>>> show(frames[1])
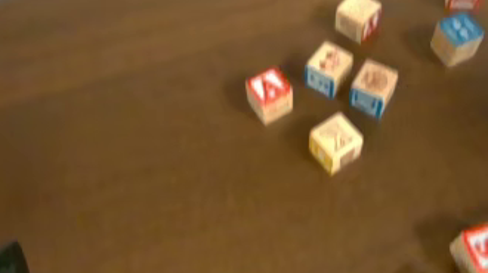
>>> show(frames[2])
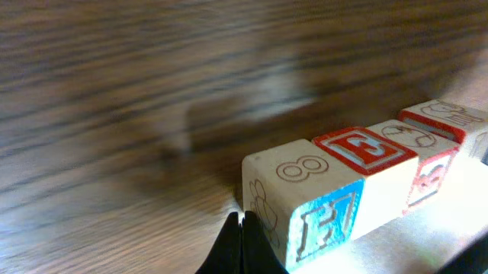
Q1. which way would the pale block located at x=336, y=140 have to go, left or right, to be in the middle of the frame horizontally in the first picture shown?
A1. Left

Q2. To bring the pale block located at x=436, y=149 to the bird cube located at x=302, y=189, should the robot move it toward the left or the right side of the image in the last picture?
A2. Left

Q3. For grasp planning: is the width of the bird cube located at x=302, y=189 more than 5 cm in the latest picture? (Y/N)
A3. N

